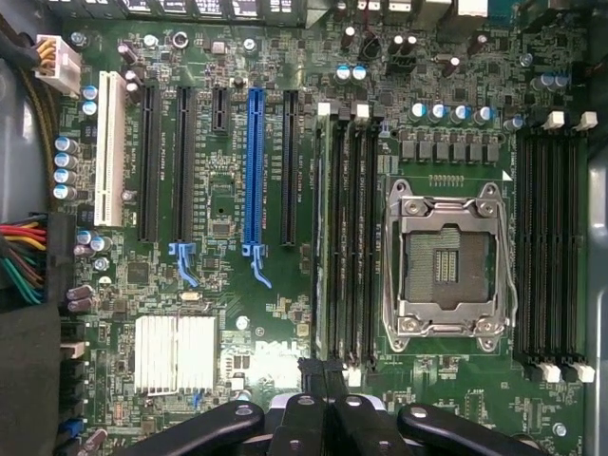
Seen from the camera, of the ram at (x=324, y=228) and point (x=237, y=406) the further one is the ram at (x=324, y=228).
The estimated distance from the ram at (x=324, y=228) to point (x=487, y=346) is 12.5 centimeters.
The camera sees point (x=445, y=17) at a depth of 21.2 centimeters.
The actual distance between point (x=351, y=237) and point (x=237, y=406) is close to 14.3 centimeters.
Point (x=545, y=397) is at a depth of 22.9 centimeters.
